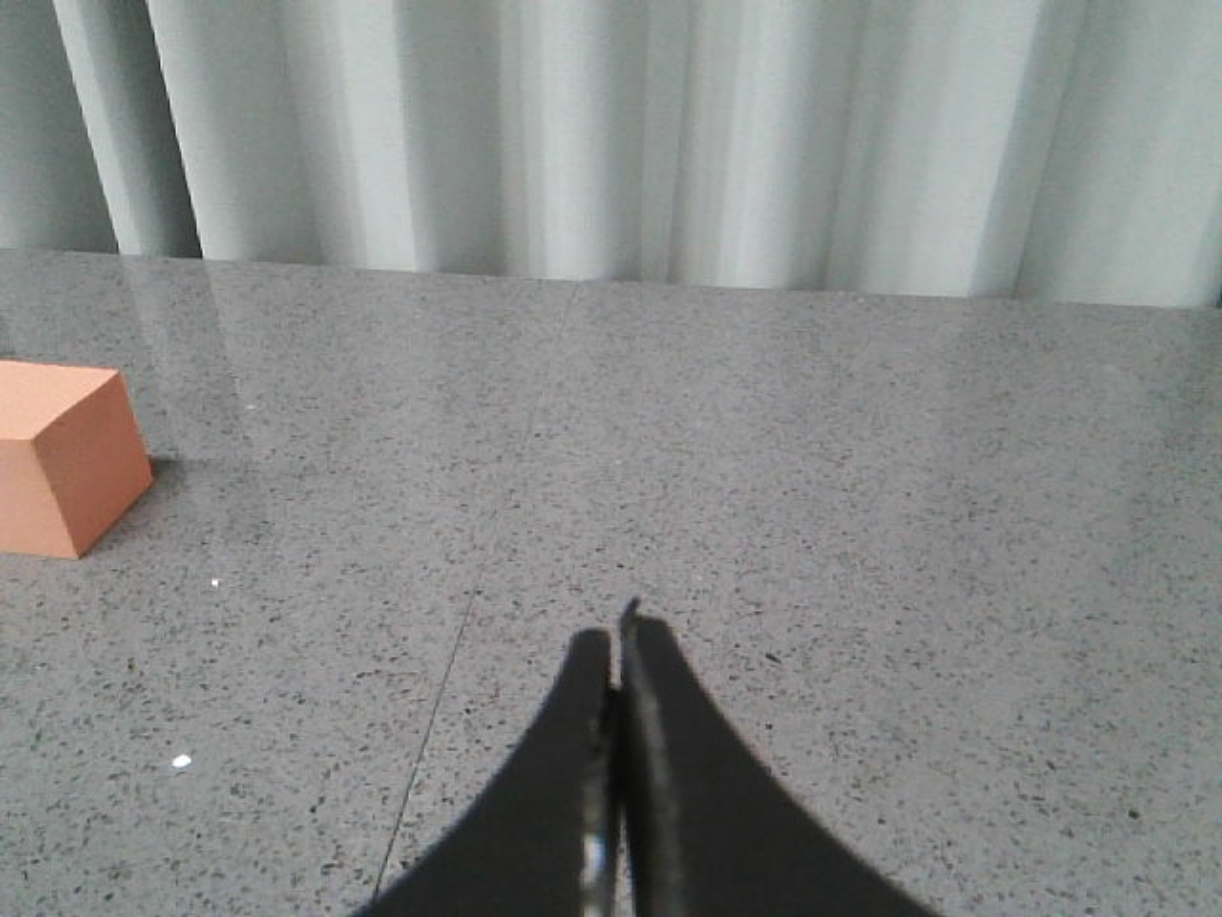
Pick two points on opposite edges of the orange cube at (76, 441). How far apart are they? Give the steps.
Actual size ≈ 8.3 cm
Endpoints: (76, 367), (76, 556)
Size in the image = 556 - 367 = 189 px
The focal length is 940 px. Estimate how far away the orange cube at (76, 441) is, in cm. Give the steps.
Depth = focal length · actual size / size in the image = 940 · 8.3 / 189 = 41.3 cm
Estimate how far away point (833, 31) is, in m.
0.59
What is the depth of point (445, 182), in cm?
65.3
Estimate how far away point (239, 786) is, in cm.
31.3
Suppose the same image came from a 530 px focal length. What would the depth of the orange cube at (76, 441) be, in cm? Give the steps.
Depth = focal length · actual size / size in the image = 530 · 8.3 / 189 = 23.3 cm
